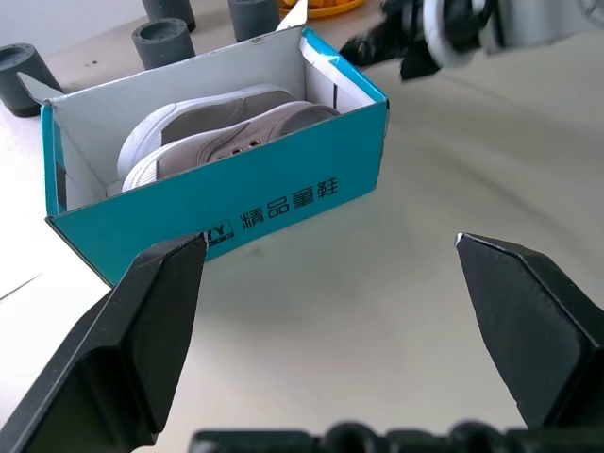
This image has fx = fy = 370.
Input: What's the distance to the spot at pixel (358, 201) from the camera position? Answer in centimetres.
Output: 30.1 centimetres.
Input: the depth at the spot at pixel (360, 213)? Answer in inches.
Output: 11.5 inches.
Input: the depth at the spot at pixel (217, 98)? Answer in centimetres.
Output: 29.2 centimetres.
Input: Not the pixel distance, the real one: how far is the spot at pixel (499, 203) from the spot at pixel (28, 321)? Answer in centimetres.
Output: 35.0 centimetres.
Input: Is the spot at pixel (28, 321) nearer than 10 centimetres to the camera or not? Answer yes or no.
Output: No.
